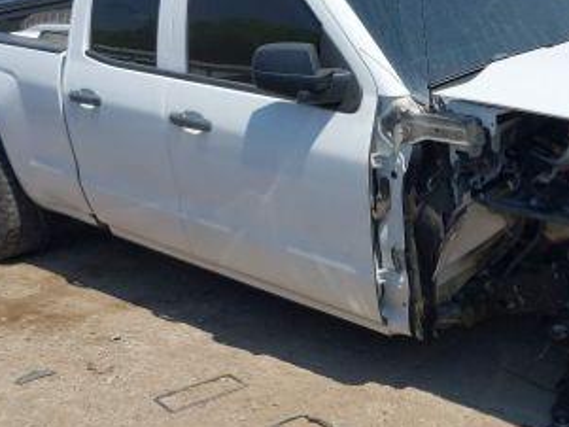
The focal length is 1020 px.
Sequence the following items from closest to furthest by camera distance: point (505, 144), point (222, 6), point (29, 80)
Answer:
1. point (505, 144)
2. point (222, 6)
3. point (29, 80)

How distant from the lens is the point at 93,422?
431 cm

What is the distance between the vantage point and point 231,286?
5.67 metres

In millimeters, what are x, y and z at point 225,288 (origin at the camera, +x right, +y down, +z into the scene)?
(-315, 407, 5652)

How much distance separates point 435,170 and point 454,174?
3.6 inches

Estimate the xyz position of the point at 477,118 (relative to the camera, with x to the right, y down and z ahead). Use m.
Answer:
(0.68, -0.34, 3.52)

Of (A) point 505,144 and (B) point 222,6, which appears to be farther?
(B) point 222,6

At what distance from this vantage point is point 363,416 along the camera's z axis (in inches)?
161

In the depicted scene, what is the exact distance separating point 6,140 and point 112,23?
48.1 inches

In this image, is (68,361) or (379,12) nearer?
(379,12)

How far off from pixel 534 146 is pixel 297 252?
113 centimetres

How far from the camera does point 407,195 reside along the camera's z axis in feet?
12.4

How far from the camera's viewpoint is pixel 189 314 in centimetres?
533

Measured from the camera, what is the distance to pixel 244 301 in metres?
5.42

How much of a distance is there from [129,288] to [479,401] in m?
2.44

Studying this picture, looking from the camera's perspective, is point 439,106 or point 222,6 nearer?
point 439,106

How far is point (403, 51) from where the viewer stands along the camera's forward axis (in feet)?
12.8

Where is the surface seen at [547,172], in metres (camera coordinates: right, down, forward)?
(0.93, -0.14, 3.55)

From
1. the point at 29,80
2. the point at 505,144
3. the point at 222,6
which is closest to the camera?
the point at 505,144

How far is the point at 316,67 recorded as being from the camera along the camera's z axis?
387 cm

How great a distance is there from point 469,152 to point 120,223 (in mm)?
2353

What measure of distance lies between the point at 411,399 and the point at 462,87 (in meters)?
1.33

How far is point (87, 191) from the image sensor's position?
540 centimetres
